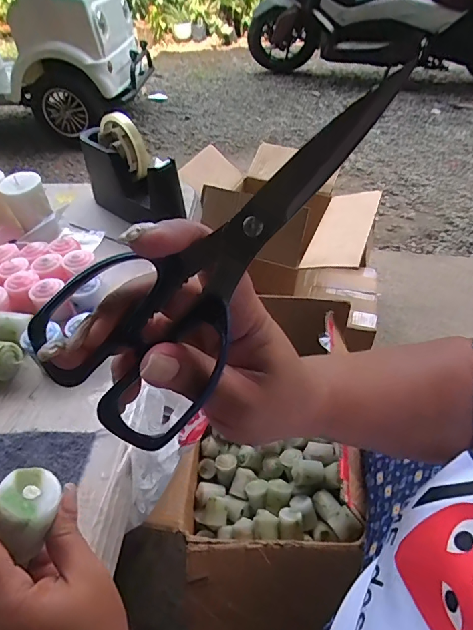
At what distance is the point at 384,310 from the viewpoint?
1.568 m

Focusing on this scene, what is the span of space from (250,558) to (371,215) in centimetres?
75.9

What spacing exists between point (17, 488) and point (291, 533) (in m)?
0.498

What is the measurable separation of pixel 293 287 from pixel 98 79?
6.571 ft

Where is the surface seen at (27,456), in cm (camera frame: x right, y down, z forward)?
(-18.1, 12.2, 37.0)

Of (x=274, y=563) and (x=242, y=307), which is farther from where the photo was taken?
(x=274, y=563)

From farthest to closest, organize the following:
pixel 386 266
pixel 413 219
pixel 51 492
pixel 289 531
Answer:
pixel 413 219 > pixel 386 266 > pixel 289 531 > pixel 51 492

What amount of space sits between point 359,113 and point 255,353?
0.107 meters

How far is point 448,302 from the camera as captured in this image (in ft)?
5.246

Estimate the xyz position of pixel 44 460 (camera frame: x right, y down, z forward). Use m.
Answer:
(-0.164, 0.125, 0.366)

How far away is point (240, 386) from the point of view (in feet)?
0.626

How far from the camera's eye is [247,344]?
19.6 cm

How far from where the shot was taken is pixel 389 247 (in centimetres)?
187.0

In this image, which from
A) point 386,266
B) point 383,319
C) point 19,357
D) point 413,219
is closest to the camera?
point 19,357

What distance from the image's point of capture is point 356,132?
6.56 inches

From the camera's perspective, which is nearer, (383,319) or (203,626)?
(203,626)

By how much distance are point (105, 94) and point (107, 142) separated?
87.30 inches

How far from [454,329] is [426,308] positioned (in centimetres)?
12.0

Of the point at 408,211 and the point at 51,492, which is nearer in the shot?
the point at 51,492

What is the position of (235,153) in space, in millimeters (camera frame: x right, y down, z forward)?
(-6, -972, 2565)

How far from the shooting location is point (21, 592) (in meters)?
0.214

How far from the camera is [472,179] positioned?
220.1 cm

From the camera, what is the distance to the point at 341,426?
256 mm
